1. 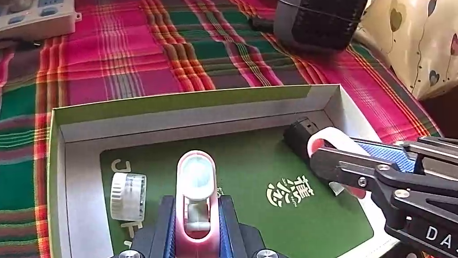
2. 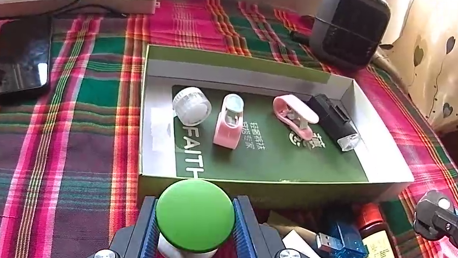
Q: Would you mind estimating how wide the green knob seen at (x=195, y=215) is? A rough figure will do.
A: Around 3 cm, I'd say.
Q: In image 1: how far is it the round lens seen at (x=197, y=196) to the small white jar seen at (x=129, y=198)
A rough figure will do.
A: Around 5 cm, point to point.
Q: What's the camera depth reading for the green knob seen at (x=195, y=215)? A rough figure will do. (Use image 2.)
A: 11 cm, roughly.
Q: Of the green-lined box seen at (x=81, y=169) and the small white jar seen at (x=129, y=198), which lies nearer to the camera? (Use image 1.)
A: It looks like the small white jar is nearer.
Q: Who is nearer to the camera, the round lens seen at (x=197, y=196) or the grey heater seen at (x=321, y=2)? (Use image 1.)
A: The round lens is the nearer one.
